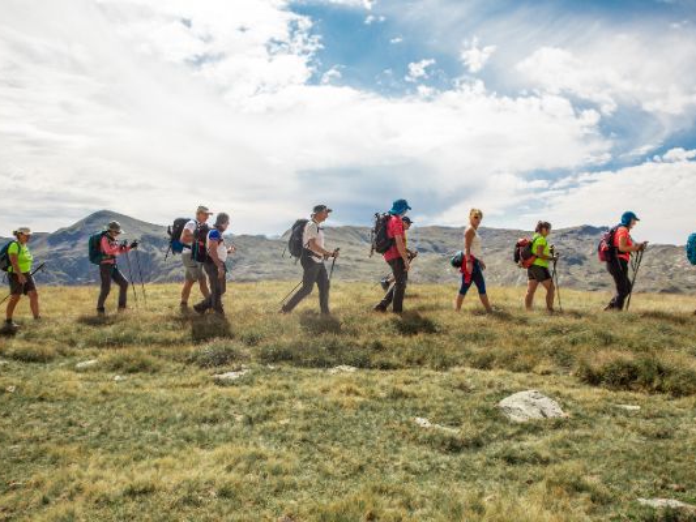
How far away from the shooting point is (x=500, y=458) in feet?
23.0

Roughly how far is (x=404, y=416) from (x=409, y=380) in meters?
2.05

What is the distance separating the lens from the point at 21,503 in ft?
18.0

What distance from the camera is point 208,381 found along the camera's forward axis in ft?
34.6

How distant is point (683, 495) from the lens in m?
5.76

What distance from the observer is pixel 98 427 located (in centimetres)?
793

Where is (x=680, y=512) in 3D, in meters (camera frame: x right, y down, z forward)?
(3.70, 2.80, 5.32)

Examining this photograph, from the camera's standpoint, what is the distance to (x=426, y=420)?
27.3 feet

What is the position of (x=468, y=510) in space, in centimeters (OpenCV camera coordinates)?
(136, 284, 540)

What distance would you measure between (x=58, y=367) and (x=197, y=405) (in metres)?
5.16

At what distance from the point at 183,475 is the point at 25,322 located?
40.7 feet

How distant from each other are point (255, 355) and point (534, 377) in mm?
6841

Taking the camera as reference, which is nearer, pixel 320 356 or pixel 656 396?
pixel 656 396

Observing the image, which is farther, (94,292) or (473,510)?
(94,292)

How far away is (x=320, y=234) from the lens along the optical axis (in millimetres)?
15109

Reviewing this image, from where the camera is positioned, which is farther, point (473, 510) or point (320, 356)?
point (320, 356)

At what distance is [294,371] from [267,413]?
109 inches

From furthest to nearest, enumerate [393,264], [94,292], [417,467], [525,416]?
[94,292] → [393,264] → [525,416] → [417,467]

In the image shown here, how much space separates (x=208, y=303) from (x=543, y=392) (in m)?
11.2

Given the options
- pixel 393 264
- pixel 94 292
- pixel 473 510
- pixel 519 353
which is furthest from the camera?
pixel 94 292

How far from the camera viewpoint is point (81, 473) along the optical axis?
616 centimetres

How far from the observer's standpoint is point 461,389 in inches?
394

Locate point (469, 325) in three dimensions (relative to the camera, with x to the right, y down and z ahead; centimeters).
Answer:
(365, 195, 1432)
